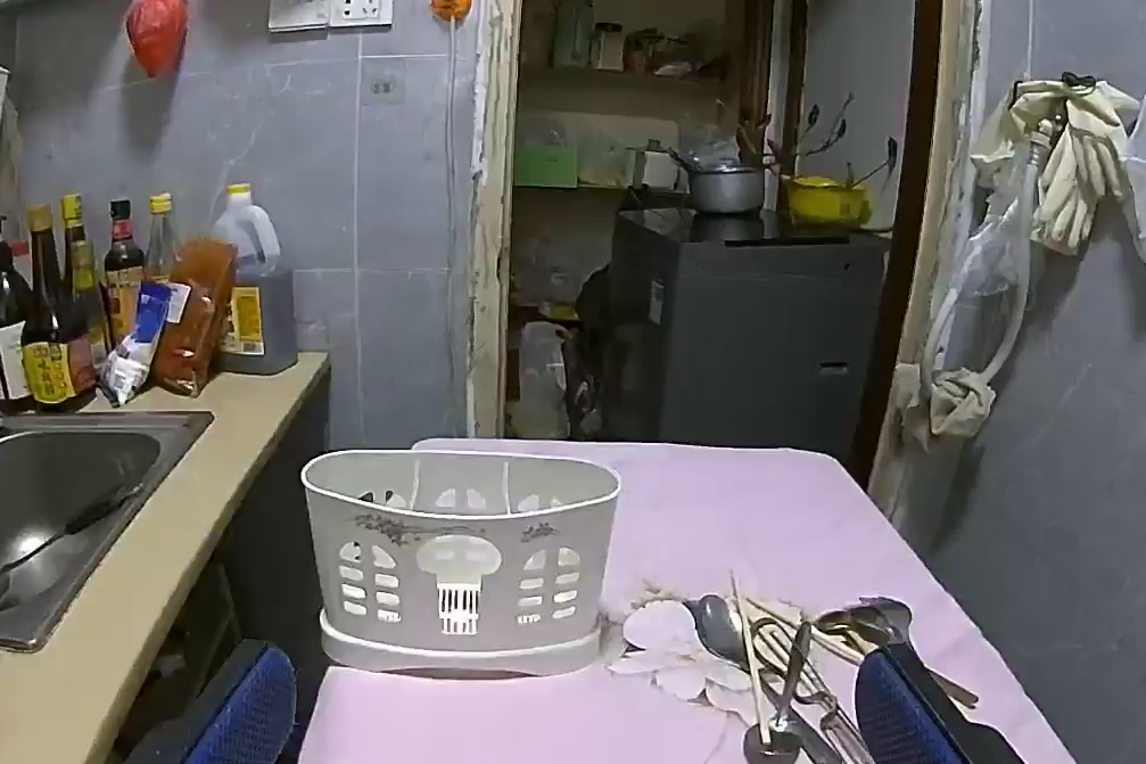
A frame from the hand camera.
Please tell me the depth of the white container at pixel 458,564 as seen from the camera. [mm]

389 millimeters

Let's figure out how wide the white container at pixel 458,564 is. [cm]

17.4 centimeters

